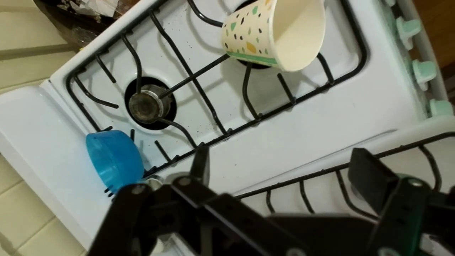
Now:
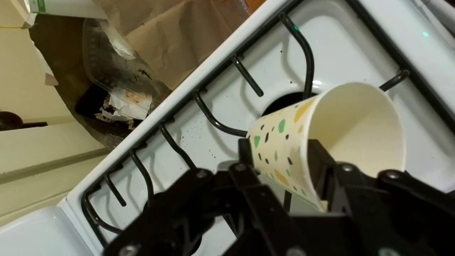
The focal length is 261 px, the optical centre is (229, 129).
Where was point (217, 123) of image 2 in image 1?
[200, 14]
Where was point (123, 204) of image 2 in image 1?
[113, 81]
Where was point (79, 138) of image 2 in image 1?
[39, 30]
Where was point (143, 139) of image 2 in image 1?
[130, 26]
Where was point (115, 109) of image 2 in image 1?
[80, 3]
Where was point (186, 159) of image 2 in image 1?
[171, 44]
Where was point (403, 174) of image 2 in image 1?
on the gripper
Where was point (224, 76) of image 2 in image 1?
out of view
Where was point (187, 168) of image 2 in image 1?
[169, 55]
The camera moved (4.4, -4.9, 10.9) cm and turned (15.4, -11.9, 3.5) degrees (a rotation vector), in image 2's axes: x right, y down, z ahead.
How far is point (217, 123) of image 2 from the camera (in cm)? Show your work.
In image 1: (200, 14)
Lens distortion: small
With the camera's turn undone = (200, 14) rotated by (-15.4, 11.9, -3.5) degrees = (250, 91)
Shift in x = 250 - 217 = 33 px
Pixels from centre = 250 - 229 = 21 px
Depth = (focal length * move right - pixels from centre * move ahead) / shift = (261 * 4.4 - 21 * 10.9) / 33 = (1148.4 - 228.9) / 33 = 919.5 / 33 = 27.9 cm
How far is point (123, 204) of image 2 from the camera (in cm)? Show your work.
In image 1: (113, 81)
Lens distortion: small
With the camera's turn undone = (113, 81) rotated by (-15.4, 11.9, -3.5) degrees = (174, 158)
Shift in x = 174 - 123 = 51 px
Pixels from centre = 174 - 229 = -55 px
Depth = (focal length * move right - pixels from centre * move ahead) / shift = (261 * 4.4 - (-55) * 10.9) / 51 = (1148.4 - (-599.5)) / 51 = 1747.9 / 51 = 34.3 cm
